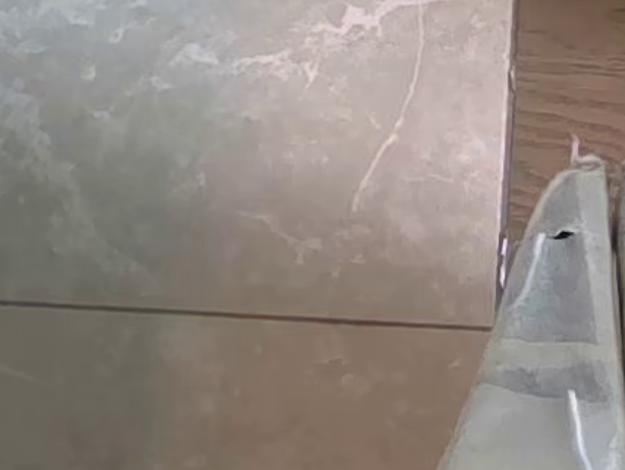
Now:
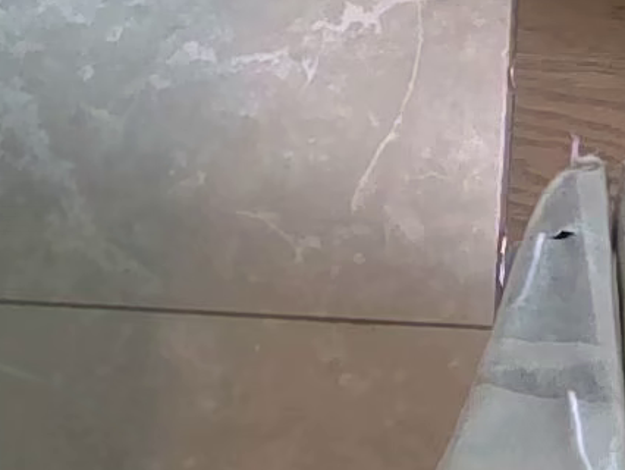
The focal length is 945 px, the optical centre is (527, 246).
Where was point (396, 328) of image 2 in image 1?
[397, 329]
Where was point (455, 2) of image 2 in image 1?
[456, 4]
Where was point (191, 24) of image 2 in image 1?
[193, 26]
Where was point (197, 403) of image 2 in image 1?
[198, 404]
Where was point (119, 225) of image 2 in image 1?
[121, 226]
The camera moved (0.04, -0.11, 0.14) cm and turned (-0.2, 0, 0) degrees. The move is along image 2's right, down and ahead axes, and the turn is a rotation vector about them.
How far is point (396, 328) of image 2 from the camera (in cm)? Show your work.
In image 1: (397, 329)
Lens distortion: small
With the camera's turn undone = (397, 329) rotated by (0.2, 0, 0) degrees = (397, 326)
Disparity in y = 326 - 328 = -2 px, too small to triangulate
Estimated depth ~ 64.5 cm
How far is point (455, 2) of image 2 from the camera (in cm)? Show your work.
In image 1: (456, 4)
Lens distortion: small
With the camera's turn undone = (456, 4) rotated by (0.2, 0, 0) degrees = (456, 0)
Disparity in y = 0 - 2 = -2 px, too small to triangulate
Estimated depth ~ 67.5 cm
